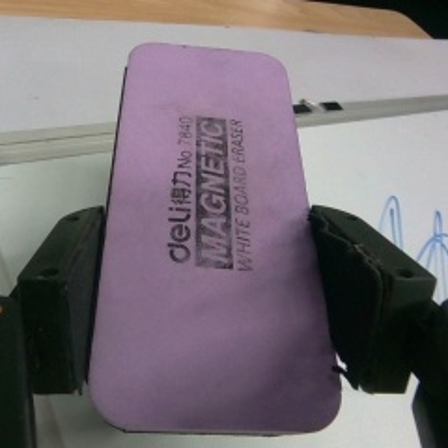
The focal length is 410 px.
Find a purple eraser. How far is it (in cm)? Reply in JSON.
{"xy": [213, 357], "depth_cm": 7.7}
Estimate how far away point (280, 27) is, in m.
0.402
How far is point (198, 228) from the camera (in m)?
0.086
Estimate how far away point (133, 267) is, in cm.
8.0
